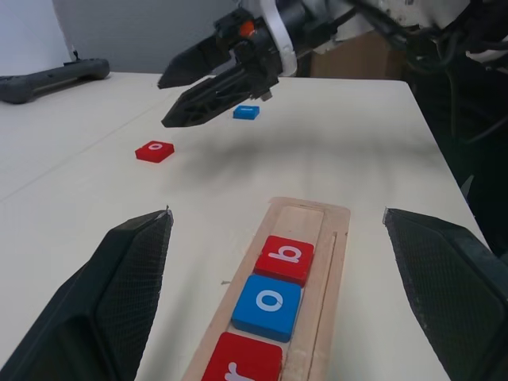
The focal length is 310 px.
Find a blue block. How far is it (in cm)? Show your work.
Pixel: (265, 311)
Endpoints: (239, 299), (296, 315)
Apparent size = √((296 − 239)² + (315 − 299)²) = 59 px
Real size ≈ 2.6 cm
Depth = focal length × real size / apparent size = 310 × 2.6 / 59 = 13.7 cm
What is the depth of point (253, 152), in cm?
33.2
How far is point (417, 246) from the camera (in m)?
0.083
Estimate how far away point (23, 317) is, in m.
0.169
